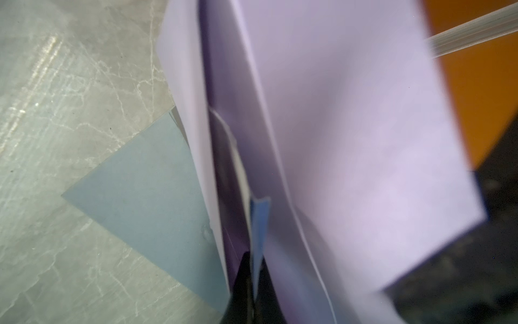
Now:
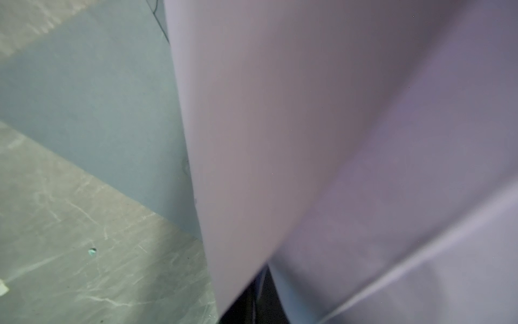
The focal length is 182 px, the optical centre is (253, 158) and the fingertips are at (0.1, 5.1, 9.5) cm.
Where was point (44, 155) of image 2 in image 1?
[101, 234]
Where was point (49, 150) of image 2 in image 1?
[105, 229]
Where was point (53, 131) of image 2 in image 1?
[110, 213]
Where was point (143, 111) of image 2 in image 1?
[170, 189]
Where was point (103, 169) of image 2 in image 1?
[140, 241]
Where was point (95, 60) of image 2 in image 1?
[142, 160]
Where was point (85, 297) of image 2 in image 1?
out of view
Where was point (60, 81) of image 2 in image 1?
[120, 178]
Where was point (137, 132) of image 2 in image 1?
[166, 207]
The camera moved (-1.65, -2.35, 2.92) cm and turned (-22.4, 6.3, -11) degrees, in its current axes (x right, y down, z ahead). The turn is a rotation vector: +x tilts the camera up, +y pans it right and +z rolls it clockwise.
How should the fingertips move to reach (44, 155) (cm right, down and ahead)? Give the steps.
In image 1: (101, 234)
Lens distortion: small, but non-square pixels can throw off triangulation
Depth by eye ≈ 10.7 cm
Right of the camera = (x - centre x) · depth / focal length = (44 - 253) · 10.7 / 182 = -12.3 cm
Down from the camera = (y - centre y) · depth / focal length = (155 - 158) · 10.7 / 182 = -0.2 cm
From the fingertips = (right, down, depth) - fingertips = (-12.3, -0.2, 10.7) - (0.1, 5.1, 9.5) = (-12.4, -5.3, 1.2) cm
Between the fingers? no
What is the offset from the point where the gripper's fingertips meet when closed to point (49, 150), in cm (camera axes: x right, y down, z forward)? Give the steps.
In image 1: (105, 229)
Lens distortion: small, but non-square pixels can throw off triangulation
Depth by eye ≈ 10.7 cm
Right of the camera = (x - centre x) · depth / focal length = (49 - 253) · 10.7 / 182 = -12.0 cm
Down from the camera = (y - centre y) · depth / focal length = (150 - 158) · 10.7 / 182 = -0.5 cm
From the fingertips = (right, down, depth) - fingertips = (-12.0, -0.5, 10.7) - (0.1, 5.1, 9.5) = (-12.1, -5.6, 1.2) cm
Between the fingers? no
